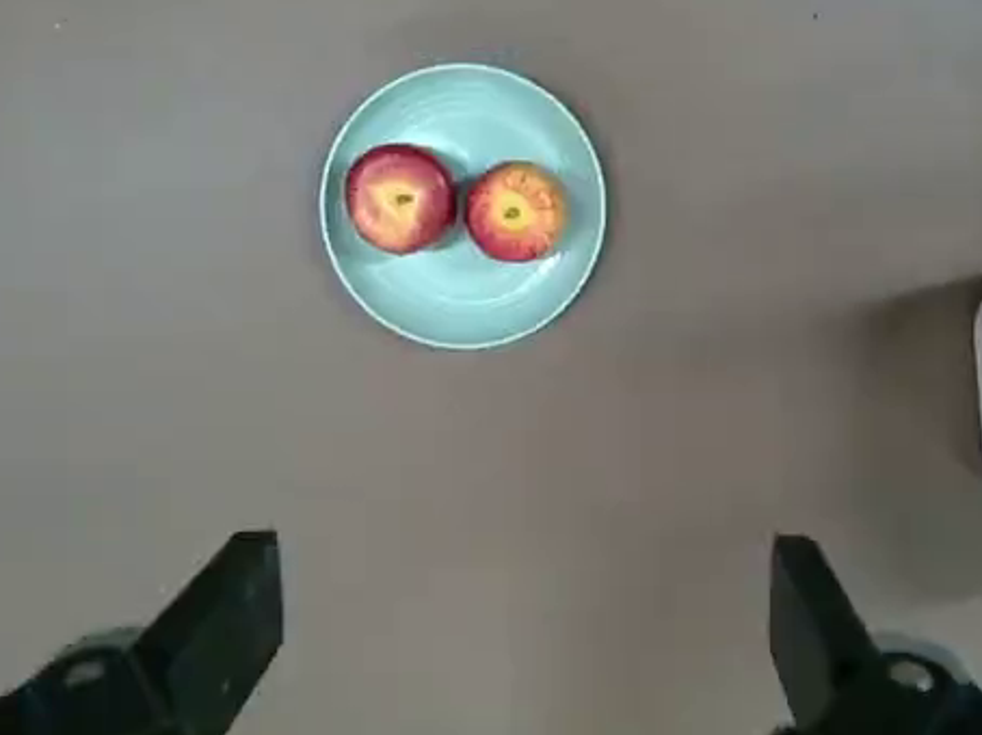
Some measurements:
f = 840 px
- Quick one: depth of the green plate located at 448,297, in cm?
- I'd estimate 60.7 cm.
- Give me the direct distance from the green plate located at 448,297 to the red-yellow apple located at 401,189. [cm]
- It comes to 10.3 cm.
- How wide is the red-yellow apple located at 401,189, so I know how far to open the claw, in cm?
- 6.8 cm wide.
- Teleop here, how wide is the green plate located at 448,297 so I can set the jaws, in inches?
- Maybe 7.9 in.
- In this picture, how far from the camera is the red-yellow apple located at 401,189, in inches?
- 21.1 in.
